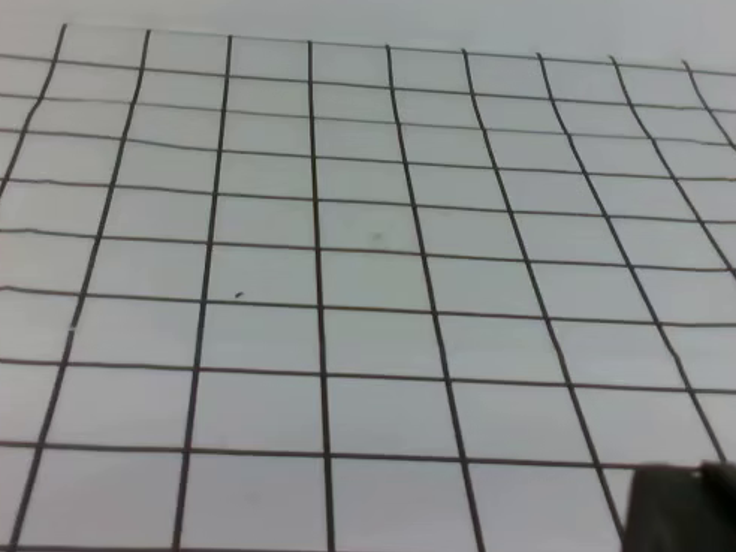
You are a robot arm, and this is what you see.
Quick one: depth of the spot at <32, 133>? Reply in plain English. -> The spot at <32, 133> lies at roughly 44.5 cm from the camera.
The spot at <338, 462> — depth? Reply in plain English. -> The spot at <338, 462> is at a depth of 30.1 cm.
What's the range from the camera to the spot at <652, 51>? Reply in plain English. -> Seen from the camera, the spot at <652, 51> lies at a depth of 57.6 cm.
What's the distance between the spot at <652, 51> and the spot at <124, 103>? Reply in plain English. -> The Euclidean distance from the spot at <652, 51> to the spot at <124, 103> measures 32.2 cm.
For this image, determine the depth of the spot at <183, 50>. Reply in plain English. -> The camera is separated from the spot at <183, 50> by 52.9 cm.
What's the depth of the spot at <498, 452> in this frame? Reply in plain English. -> From where the picture was taken, the spot at <498, 452> is about 31.5 cm away.
